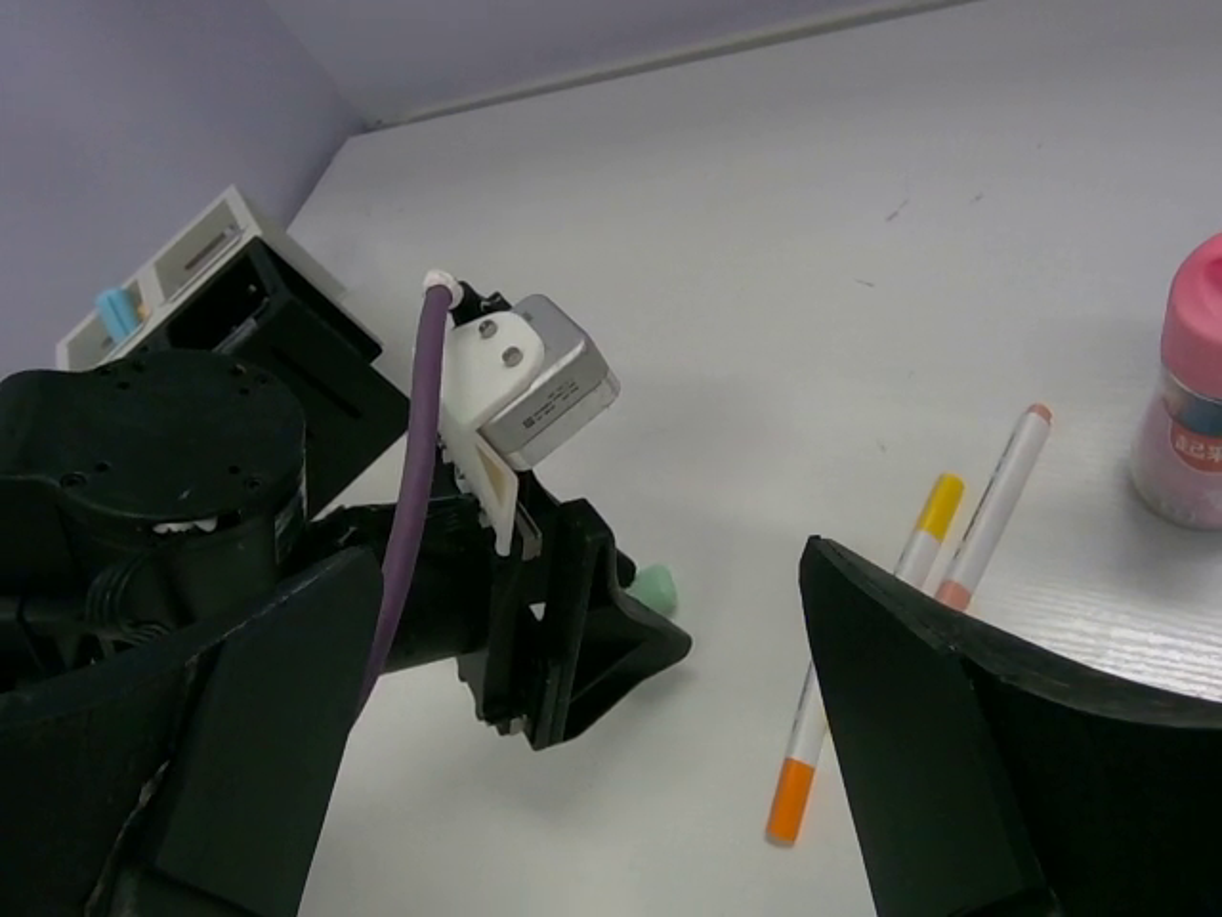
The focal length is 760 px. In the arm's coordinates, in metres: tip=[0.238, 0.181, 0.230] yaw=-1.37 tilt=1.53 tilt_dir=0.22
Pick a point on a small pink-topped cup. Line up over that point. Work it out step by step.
Small pink-topped cup: at (1177, 449)
Spot straight below the gripper: (843, 794)
Error right in the image ~ 0.143 m
Error up in the image ~ 0.083 m
Image right, in the arm's axes = (cos(yaw), sin(yaw)) = (cos(-1.37), sin(-1.37)) = (0.199, -0.980)
Image up, in the arm's axes = (-sin(yaw), cos(yaw)) = (0.980, 0.199)
Move = error right * image right + error up * image up = 0.143 * (0.199, -0.980) + 0.083 * (0.980, 0.199) = (0.110, -0.124) m
Target = tip + move = (0.238, 0.181) + (0.110, -0.124) = (0.348, 0.057) m
Length of the move = sqrt(0.110**2 + (-0.124)**2) = 0.166 m
Lined up before moving (within 0.02 m)? 0.166 >= 0.02, so no
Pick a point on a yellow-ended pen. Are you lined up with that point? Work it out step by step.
Yellow-ended pen: at (919, 554)
Spot straight below the gripper: (843, 794)
Error right in the image ~ 0.052 m
Error up in the image ~ 0.088 m
Image right, in the arm's axes = (cos(yaw), sin(yaw)) = (cos(-1.37), sin(-1.37)) = (0.199, -0.980)
Image up, in the arm's axes = (-sin(yaw), cos(yaw)) = (0.980, 0.199)
Move = error right * image right + error up * image up = 0.052 * (0.199, -0.980) + 0.088 * (0.980, 0.199) = (0.097, -0.033) m
Target = tip + move = (0.238, 0.181) + (0.097, -0.033) = (0.335, 0.148) m
Length of the move = sqrt(0.097**2 + (-0.033)**2) = 0.102 m
Lined up (within 0.02 m)? 0.102 >= 0.02, so no
